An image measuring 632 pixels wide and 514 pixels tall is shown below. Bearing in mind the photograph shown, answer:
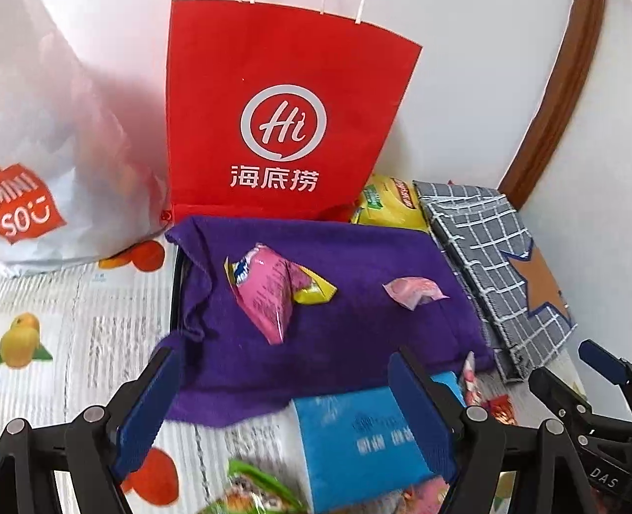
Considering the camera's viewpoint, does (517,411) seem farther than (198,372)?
Yes

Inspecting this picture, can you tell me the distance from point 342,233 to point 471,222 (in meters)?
0.258

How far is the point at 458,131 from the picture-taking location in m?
0.490

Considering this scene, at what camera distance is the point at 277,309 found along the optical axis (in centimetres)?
24.9

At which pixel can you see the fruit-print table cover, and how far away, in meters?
(58, 322), 0.221 meters

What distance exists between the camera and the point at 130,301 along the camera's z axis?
0.881ft

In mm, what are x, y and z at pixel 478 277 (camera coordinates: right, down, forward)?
(215, 24, 360)

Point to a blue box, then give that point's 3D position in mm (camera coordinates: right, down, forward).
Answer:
(355, 441), at (30, 127, 183)

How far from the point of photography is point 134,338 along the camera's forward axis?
0.802 ft

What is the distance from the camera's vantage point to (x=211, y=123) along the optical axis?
255 mm

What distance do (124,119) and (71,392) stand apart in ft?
1.072

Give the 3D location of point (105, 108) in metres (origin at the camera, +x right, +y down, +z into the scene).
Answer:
(-0.208, -0.156, 0.228)

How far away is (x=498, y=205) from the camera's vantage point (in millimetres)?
491

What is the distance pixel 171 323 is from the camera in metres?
0.232

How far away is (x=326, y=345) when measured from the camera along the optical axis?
29.7 cm

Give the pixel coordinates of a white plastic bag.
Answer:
(23, 149)

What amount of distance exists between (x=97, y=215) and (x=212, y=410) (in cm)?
21.3

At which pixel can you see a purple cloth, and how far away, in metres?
(340, 342), 0.304 metres

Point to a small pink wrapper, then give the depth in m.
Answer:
(414, 293), 0.347 m

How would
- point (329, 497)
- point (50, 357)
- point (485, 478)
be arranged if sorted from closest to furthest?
point (485, 478) → point (329, 497) → point (50, 357)

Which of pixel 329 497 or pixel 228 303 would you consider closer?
pixel 329 497

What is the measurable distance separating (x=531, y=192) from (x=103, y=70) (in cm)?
83.3

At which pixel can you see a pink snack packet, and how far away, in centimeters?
(266, 298), 25.4 centimeters
